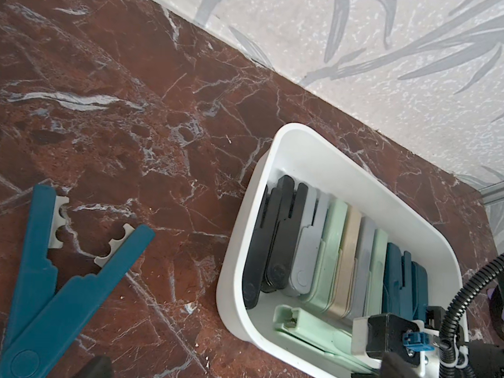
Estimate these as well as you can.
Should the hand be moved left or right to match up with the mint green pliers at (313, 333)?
right
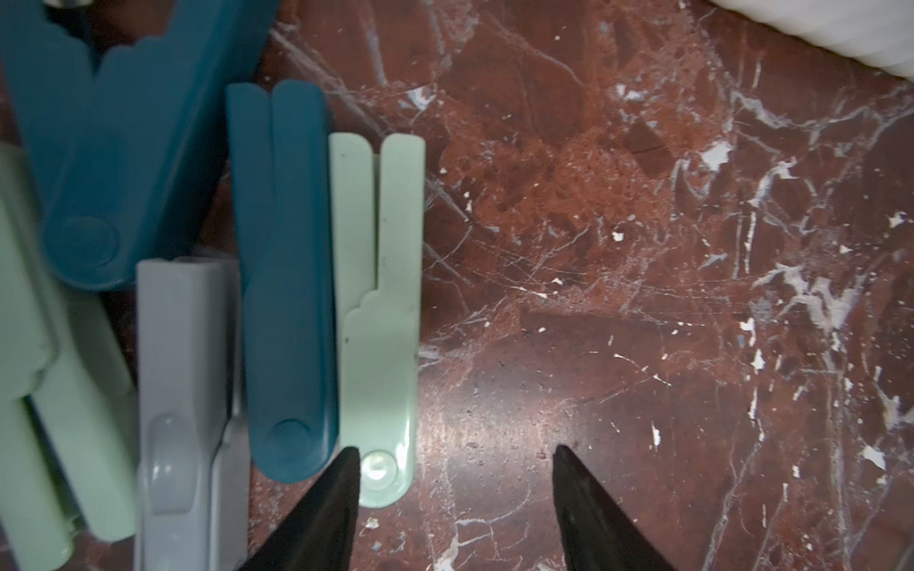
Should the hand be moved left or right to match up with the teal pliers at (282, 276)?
left
